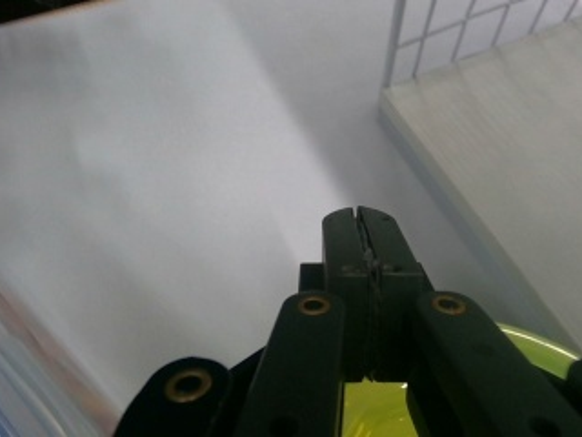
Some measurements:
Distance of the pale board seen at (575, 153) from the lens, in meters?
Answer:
0.163 m
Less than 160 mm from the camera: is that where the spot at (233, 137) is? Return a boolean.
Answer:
False
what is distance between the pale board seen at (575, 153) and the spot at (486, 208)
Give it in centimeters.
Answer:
5.2 cm
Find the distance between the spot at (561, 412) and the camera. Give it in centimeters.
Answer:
4.5 cm
